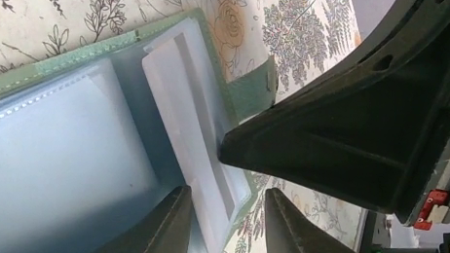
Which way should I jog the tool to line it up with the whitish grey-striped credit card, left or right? Left
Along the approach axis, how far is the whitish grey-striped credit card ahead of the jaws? 33 mm
